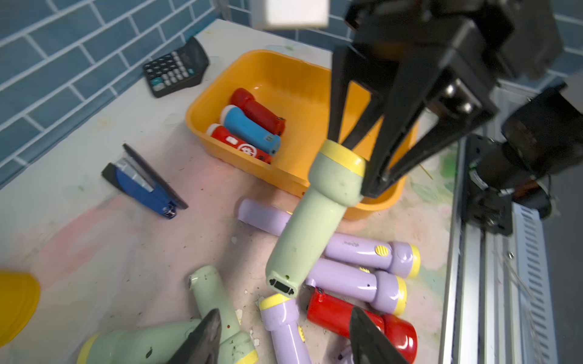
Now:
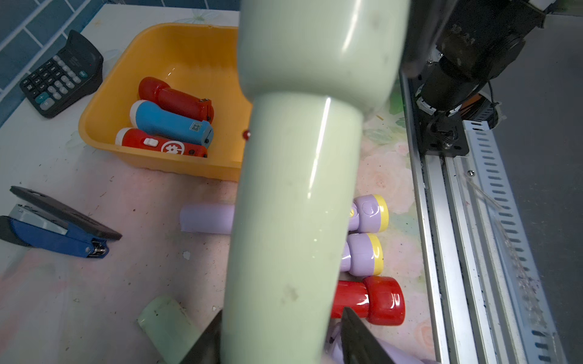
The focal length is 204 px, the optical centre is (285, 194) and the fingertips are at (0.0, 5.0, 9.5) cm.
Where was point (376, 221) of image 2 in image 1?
[407, 268]
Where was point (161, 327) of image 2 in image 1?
[206, 290]
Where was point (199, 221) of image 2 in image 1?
[254, 216]
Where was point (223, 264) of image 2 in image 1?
[262, 258]
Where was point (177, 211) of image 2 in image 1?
[236, 202]
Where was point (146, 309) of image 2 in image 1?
[199, 271]
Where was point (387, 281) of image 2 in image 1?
[404, 323]
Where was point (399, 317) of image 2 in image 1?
[409, 360]
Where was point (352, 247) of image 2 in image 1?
[379, 282]
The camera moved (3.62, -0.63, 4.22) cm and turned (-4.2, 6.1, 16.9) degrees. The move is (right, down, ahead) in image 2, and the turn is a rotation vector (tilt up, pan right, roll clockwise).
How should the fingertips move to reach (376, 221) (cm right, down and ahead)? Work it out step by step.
Match in image 1: (407, 268)
Lens distortion: small, but non-square pixels can throw off triangulation
Estimated depth ≈ 23.6 cm
Right of the camera ≈ 10.6 cm
Down from the camera ≈ 2.9 cm
From the fingertips = (right, down, depth) - fingertips = (10.6, 2.9, 23.6) - (0.0, 5.0, 9.5) = (10.6, -2.1, 14.1) cm
Between the fingers? no
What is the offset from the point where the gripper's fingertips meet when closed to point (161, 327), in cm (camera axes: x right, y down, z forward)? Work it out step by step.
Match in image 1: (206, 290)
Lens distortion: small
Corrected for the turn = (206, 290) rotated by (4.2, -6.1, -16.9) degrees = (214, 298)
Parallax in x = 214 - 161 = 53 px
Pixels from centre = 214 - 285 = -71 px
Depth = (focal length × move right - pixels from centre × move ahead) / parallax = (204 × 3.62 - (-71) × 4.22) / 53 = (738.48 - (-299.62)) / 53 = 1038.1 / 53 = 19.6 cm
Right of the camera ≈ -11.8 cm
Down from the camera ≈ 11.9 cm
From the fingertips = (right, down, depth) - fingertips = (-11.8, 11.9, 19.6) - (0.0, 5.0, 9.5) = (-11.8, 6.9, 10.1) cm
Between the fingers? no
